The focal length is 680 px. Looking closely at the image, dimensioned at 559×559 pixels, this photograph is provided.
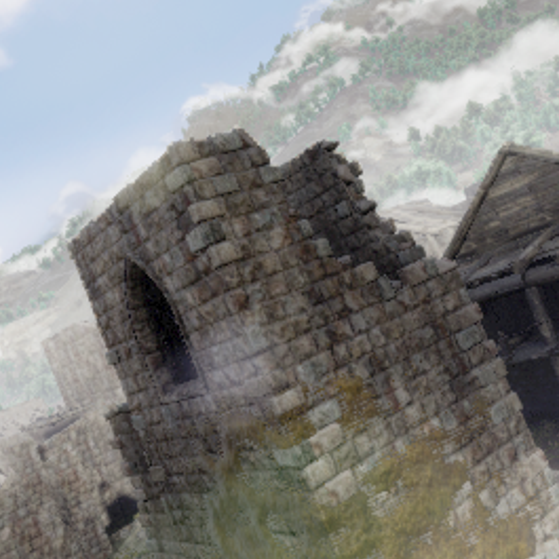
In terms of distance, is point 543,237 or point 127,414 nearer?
point 127,414

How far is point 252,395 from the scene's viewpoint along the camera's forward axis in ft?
40.6

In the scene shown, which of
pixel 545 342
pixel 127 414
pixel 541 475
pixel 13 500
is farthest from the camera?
pixel 13 500

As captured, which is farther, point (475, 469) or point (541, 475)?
point (541, 475)

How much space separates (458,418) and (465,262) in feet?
40.0

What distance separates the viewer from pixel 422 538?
13052mm

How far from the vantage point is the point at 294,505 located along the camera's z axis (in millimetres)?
12389

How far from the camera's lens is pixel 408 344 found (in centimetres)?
1425

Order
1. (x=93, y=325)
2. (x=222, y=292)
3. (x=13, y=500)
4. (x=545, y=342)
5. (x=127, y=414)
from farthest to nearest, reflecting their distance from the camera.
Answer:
1. (x=93, y=325)
2. (x=13, y=500)
3. (x=545, y=342)
4. (x=127, y=414)
5. (x=222, y=292)

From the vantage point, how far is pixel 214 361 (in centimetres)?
1308

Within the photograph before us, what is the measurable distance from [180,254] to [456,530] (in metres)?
7.45

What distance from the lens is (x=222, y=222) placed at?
40.5 ft

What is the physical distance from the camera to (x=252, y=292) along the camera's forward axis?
40.4 feet

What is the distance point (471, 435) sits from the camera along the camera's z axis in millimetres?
14591

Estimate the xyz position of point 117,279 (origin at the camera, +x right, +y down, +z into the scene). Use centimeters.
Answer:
(-383, 2, 1517)

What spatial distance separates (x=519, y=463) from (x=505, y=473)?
1.80ft

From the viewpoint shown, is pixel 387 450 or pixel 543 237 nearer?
pixel 387 450

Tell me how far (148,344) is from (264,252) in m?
4.04

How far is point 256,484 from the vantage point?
13178 mm

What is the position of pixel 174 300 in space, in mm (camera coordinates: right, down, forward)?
(-2229, 446, 13564)

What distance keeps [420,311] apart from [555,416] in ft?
40.0

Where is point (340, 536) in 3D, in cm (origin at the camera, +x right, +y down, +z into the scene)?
(94, 442, 1199)

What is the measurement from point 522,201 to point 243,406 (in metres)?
15.0
